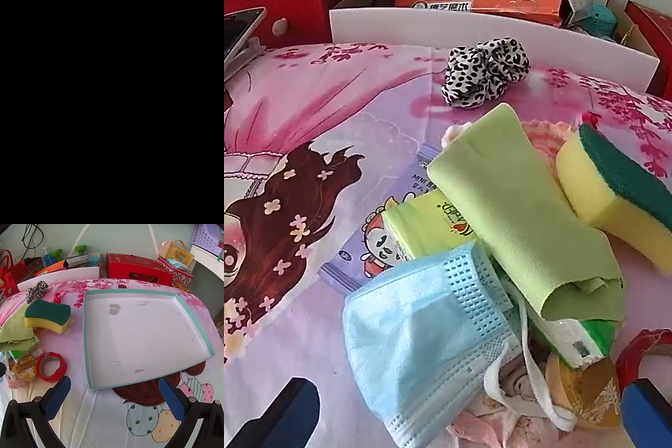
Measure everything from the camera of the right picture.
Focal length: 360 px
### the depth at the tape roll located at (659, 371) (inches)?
6.8

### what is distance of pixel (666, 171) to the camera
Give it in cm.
28.3

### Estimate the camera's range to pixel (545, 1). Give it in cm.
34.7

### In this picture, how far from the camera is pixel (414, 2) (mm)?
431

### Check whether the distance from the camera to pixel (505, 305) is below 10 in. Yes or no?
yes

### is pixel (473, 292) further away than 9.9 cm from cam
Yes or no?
yes

